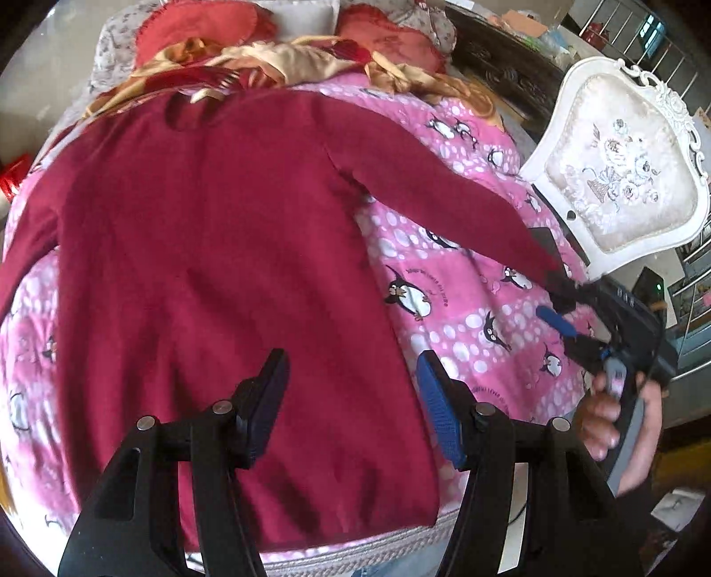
Operator: Tell me how far into the scene the point at (250, 205) sits, measured from the camera. In inches, please.
Robot: 9.7 inches.
Operator: Where along the depth axis is the point at (405, 310), counting from the camera, in inches?
Robot: 10.3 inches.
Operator: What's the depth of the point at (500, 208) in this frame, in inches?
Robot: 13.2 inches.
Operator: camera to the point at (504, 432) distance pls
In inches, please.
Robot: 2.5 inches.
